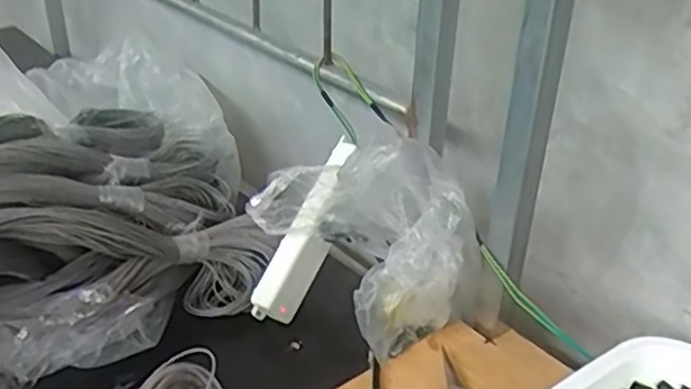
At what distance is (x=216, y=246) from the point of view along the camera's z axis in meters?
0.750

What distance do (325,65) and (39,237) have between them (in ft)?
1.062

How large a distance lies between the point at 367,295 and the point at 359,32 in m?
0.316

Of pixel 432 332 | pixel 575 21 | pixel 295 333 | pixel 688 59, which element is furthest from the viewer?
pixel 295 333

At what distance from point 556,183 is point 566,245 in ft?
0.196

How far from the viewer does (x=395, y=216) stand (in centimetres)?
61.6

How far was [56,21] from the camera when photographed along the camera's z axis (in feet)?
4.668

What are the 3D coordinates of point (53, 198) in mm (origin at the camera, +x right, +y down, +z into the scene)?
(-277, 4, 678)

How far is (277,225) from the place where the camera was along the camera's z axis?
28.11 inches

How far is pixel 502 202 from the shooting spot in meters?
0.581

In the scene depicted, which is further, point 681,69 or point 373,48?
point 373,48

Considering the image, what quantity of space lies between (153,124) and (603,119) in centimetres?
53.4

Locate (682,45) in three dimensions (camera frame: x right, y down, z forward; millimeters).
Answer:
(247, -109, 525)

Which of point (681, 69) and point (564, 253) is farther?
point (564, 253)

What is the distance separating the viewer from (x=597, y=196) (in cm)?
62.1

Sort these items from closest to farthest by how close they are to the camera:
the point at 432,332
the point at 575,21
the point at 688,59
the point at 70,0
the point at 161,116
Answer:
the point at 688,59
the point at 575,21
the point at 432,332
the point at 161,116
the point at 70,0

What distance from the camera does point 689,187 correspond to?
0.550 metres

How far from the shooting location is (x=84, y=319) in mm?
659

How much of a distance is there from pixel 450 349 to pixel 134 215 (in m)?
0.346

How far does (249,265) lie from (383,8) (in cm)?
31.0

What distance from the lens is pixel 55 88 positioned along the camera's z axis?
980 millimetres

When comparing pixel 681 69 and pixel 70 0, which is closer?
pixel 681 69

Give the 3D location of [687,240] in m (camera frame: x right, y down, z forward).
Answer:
(0.270, 0.036, 0.564)
